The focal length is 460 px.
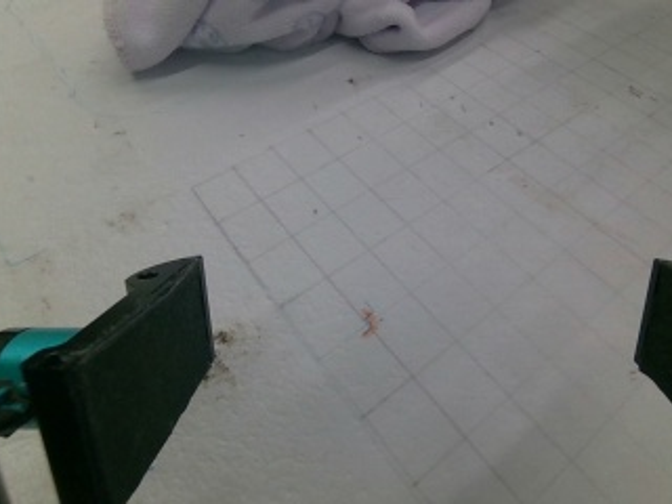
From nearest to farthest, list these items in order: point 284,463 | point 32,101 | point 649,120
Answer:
point 284,463
point 649,120
point 32,101

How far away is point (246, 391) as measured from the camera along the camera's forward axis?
0.147 meters

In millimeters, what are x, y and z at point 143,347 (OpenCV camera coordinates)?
(-30, 15, 76)

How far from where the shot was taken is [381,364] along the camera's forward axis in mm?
148

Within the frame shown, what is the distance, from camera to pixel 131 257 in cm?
18.0

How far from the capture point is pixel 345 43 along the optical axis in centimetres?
25.6

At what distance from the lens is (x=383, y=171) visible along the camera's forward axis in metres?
0.198

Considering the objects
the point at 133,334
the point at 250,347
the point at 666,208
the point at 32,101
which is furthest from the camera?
the point at 32,101

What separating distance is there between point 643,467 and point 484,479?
4.7cm

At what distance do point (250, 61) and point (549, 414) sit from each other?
0.221 m

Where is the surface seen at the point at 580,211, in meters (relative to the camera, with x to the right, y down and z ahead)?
(0.101, -0.017, 0.179)

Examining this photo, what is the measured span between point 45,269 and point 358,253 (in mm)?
116

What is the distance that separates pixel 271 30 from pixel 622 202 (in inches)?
7.38

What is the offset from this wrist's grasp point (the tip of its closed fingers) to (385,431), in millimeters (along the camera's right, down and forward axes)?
(-5, 47, 24)

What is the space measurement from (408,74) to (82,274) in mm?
175

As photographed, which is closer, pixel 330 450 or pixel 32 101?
pixel 330 450

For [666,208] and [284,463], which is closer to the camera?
[284,463]

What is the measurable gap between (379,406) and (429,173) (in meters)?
0.102

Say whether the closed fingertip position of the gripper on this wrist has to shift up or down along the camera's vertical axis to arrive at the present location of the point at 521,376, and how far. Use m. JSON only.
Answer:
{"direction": "down", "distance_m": 0.033}

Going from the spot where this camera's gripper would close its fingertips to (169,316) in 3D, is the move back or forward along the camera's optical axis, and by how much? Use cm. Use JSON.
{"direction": "back", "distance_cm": 2.8}

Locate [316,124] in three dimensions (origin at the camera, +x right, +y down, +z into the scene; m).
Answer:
(-0.009, -0.060, 0.217)

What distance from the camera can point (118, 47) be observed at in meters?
0.235

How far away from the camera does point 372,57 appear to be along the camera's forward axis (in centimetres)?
24.6

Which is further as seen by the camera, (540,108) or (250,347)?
(540,108)

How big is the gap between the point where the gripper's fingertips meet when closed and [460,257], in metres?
0.064

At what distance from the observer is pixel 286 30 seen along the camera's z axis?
239mm

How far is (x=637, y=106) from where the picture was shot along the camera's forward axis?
0.215 metres
